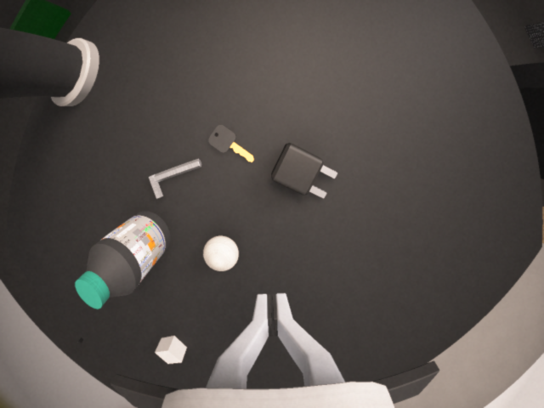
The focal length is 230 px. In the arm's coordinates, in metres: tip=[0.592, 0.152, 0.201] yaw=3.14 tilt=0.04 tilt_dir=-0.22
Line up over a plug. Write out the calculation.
Plug: pixel (299, 170)
Spot straight below the gripper: (272, 217)
Error right in the image ≈ 0.025 m
Error up in the image ≈ 0.053 m
Image right, in the arm's axes = (cos(yaw), sin(yaw)) = (cos(3.14), sin(3.14)) = (-1.000, 0.002)
Image up, in the arm's axes = (-sin(yaw), cos(yaw)) = (-0.002, -1.000)
Move = error right · image right + error up · image up = 0.025 · (-1.000, 0.002) + 0.053 · (-0.002, -1.000) = (-0.025, -0.053) m
Goal = tip + move = (0.592, 0.152) + (-0.025, -0.053) = (0.567, 0.099) m
Length of the move = √((-0.025)² + (-0.053)²) = 0.059 m
Lined up before moving (within 0.02 m)? 0.059 ≥ 0.02, so no
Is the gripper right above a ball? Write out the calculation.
Ball: pixel (220, 253)
Spot straight below the gripper: (272, 217)
Error right in the image ≈ -0.052 m
Error up in the image ≈ -0.024 m
Image right, in the arm's axes = (cos(yaw), sin(yaw)) = (cos(3.14), sin(3.14)) = (-1.000, 0.002)
Image up, in the arm's axes = (-sin(yaw), cos(yaw)) = (-0.002, -1.000)
Move = error right · image right + error up · image up = -0.052 · (-1.000, 0.002) + (-0.024) · (-0.002, -1.000) = (0.052, 0.024) m
Goal = tip + move = (0.592, 0.152) + (0.052, 0.024) = (0.644, 0.176) m
Length of the move = √(0.052² + 0.024²) = 0.057 m
Lined up (within 0.02 m)? 0.057 ≥ 0.02, so no
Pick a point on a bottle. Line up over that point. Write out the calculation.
Bottle: pixel (123, 258)
Spot straight below the gripper: (272, 217)
Error right in the image ≈ -0.127 m
Error up in the image ≈ -0.003 m
Image right, in the arm's axes = (cos(yaw), sin(yaw)) = (cos(3.14), sin(3.14)) = (-1.000, 0.002)
Image up, in the arm's axes = (-sin(yaw), cos(yaw)) = (-0.002, -1.000)
Move = error right · image right + error up · image up = -0.127 · (-1.000, 0.002) + (-0.003) · (-0.002, -1.000) = (0.127, 0.003) m
Goal = tip + move = (0.592, 0.152) + (0.127, 0.003) = (0.719, 0.155) m
Length of the move = √(0.127² + 0.003²) = 0.127 m
Lined up before moving (within 0.02 m)? 0.127 ≥ 0.02, so no
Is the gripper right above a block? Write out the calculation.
Block: pixel (171, 349)
Spot straight below the gripper: (272, 217)
Error right in the image ≈ -0.166 m
Error up in the image ≈ -0.214 m
Image right, in the arm's axes = (cos(yaw), sin(yaw)) = (cos(3.14), sin(3.14)) = (-1.000, 0.002)
Image up, in the arm's axes = (-sin(yaw), cos(yaw)) = (-0.002, -1.000)
Move = error right · image right + error up · image up = -0.166 · (-1.000, 0.002) + (-0.214) · (-0.002, -1.000) = (0.166, 0.214) m
Goal = tip + move = (0.592, 0.152) + (0.166, 0.214) = (0.758, 0.366) m
Length of the move = √(0.166² + 0.214²) = 0.271 m
Lined up (within 0.02 m)? 0.271 ≥ 0.02, so no
